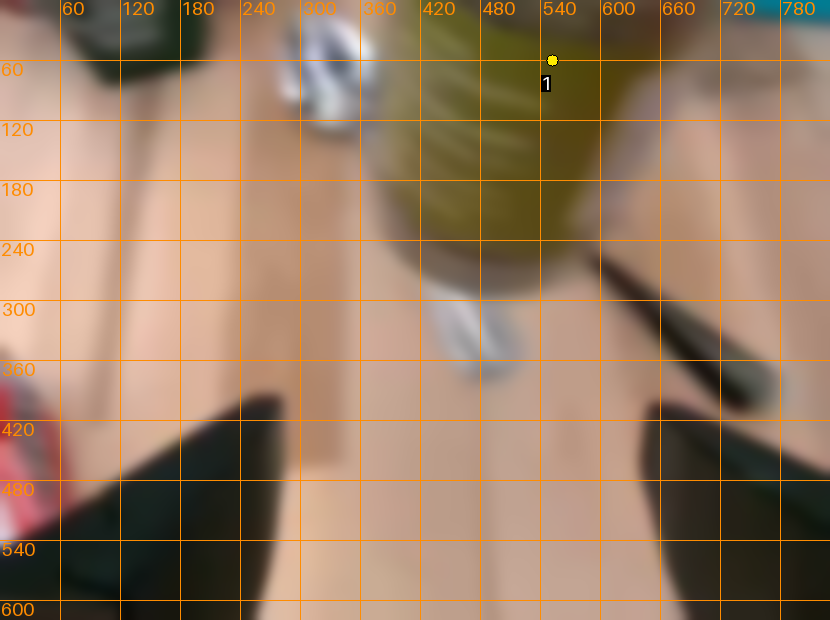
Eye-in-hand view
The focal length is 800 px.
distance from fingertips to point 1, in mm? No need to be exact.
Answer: ~50 millimeters.
